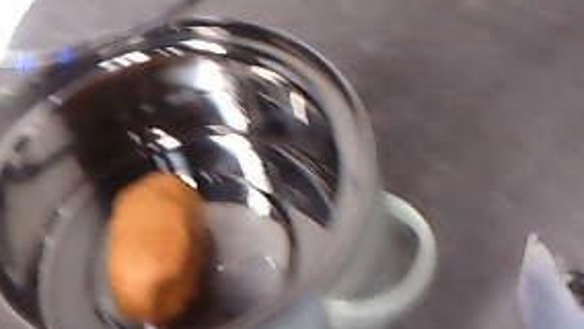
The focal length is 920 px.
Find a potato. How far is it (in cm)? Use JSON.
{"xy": [157, 247], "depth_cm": 50.5}
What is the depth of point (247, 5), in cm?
77.8
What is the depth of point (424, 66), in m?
0.690
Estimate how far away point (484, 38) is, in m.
0.696
